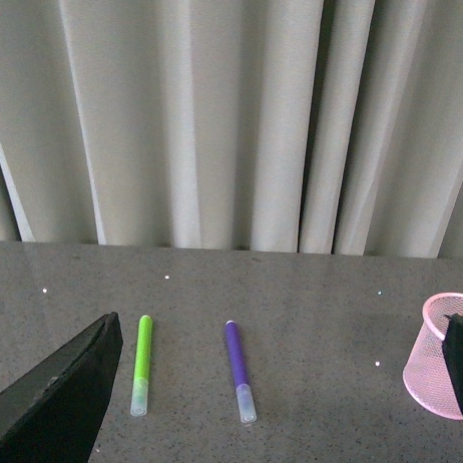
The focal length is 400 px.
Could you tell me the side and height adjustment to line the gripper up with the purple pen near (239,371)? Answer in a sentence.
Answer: Before approaching the purple pen near (239,371), the arm must first move 1.2cm to the left and 26.3cm down.
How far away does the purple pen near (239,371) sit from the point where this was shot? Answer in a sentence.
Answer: From the viewpoint of this photo, the purple pen near (239,371) is 43.1cm away.
